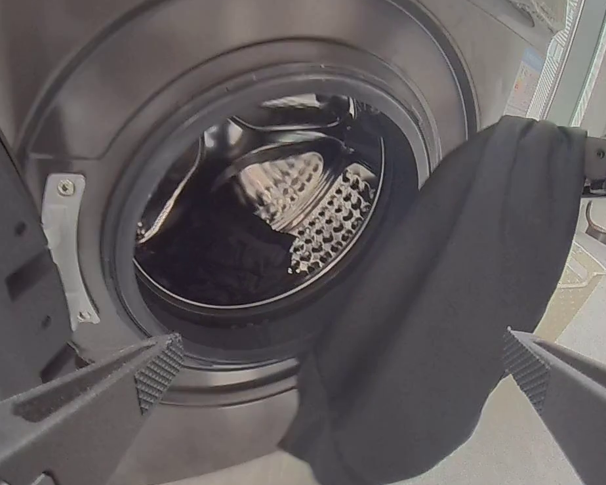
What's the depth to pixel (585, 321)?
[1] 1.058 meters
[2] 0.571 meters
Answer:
1
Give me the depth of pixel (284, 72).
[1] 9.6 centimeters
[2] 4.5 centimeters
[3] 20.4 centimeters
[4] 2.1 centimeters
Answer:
3
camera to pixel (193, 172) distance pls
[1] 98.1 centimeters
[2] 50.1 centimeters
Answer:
2
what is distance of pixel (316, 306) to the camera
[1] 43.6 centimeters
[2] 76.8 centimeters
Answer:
1
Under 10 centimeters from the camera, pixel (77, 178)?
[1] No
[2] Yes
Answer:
1
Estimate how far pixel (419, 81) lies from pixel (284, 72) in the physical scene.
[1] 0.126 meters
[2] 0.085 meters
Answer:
1
